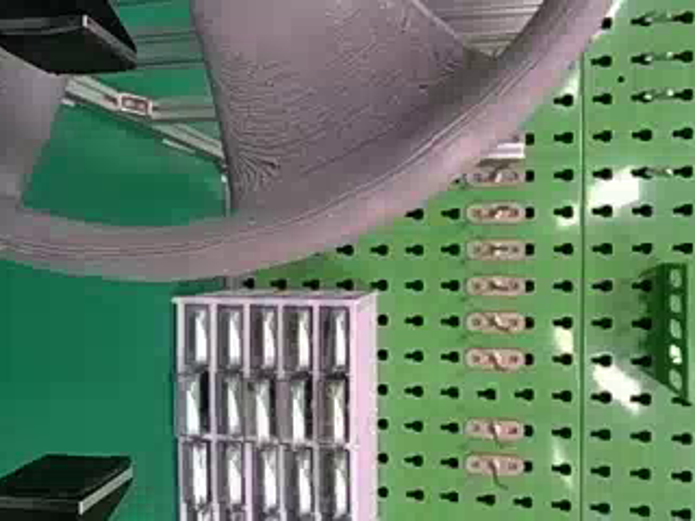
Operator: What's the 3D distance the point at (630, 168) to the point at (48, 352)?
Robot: It comes to 67.9 centimeters.
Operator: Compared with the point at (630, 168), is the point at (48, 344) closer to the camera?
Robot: yep
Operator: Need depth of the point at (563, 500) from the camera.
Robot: Maybe 60.8 centimeters.
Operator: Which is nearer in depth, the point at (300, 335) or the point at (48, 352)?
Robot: Closer: the point at (48, 352)
